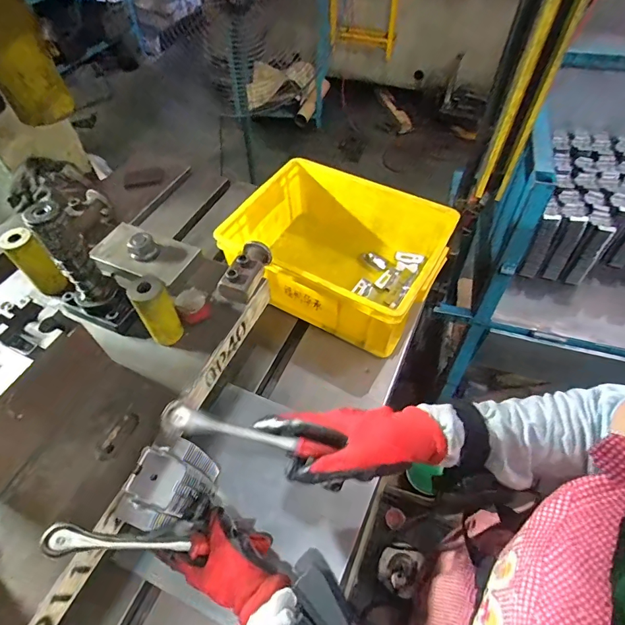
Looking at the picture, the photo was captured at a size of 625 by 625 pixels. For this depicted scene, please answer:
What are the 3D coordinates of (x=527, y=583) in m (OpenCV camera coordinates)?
(0.130, 0.164, 0.245)

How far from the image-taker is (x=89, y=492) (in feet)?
1.419

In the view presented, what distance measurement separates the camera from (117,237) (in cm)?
63.0

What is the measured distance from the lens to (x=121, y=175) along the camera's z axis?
3.183 feet

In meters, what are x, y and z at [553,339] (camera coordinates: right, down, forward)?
(0.609, 0.067, 1.022)

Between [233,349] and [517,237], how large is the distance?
2.007 ft

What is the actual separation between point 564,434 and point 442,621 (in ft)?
0.733

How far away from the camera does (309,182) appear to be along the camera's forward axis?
0.817 meters

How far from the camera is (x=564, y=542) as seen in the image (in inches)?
9.61

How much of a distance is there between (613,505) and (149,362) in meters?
0.481

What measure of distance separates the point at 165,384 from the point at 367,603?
0.425 m

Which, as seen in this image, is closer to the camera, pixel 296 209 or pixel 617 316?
pixel 296 209

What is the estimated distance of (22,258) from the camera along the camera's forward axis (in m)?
0.532

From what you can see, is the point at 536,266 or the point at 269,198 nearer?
the point at 269,198

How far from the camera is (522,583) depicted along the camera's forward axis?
0.248 metres

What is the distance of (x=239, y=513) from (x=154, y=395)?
0.192 m

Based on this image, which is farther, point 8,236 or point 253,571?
point 8,236

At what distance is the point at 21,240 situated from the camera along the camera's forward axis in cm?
52.6

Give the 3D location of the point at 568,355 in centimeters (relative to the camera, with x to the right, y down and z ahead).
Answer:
(65.0, 11.0, 102.7)

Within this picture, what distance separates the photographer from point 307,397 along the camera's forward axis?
2.063ft

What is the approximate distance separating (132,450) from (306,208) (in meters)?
0.581

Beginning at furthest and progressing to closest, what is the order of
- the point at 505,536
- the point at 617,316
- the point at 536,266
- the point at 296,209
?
the point at 536,266 > the point at 617,316 > the point at 296,209 > the point at 505,536

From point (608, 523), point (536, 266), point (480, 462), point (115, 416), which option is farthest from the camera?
point (536, 266)
